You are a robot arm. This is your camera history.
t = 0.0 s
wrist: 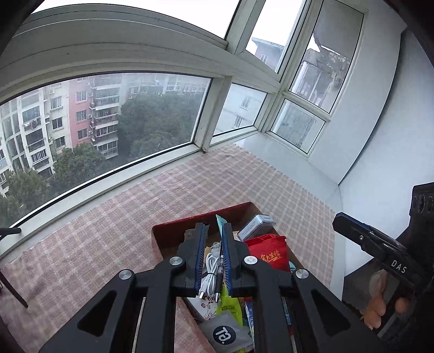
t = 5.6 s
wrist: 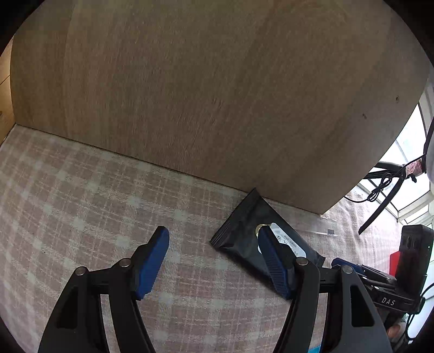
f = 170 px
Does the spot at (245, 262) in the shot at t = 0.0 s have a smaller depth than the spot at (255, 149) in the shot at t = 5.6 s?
yes
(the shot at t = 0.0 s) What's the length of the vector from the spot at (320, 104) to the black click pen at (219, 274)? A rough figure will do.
1254 mm
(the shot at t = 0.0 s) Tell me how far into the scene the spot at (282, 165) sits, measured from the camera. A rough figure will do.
870 mm
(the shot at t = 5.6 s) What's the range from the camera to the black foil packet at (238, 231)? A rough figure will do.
153 mm
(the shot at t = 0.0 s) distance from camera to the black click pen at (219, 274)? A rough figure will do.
250 mm
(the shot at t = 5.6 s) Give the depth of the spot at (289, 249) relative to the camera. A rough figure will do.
85 mm
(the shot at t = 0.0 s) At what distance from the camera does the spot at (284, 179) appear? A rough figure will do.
752 mm
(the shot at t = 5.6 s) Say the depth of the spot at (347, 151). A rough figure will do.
137 mm
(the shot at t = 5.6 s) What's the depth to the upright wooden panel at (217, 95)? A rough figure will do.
115 mm
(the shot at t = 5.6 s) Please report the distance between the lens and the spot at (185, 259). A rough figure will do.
132 mm
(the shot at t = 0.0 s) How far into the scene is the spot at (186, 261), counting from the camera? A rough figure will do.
82 mm
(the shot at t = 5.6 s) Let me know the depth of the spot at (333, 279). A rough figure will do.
60 mm
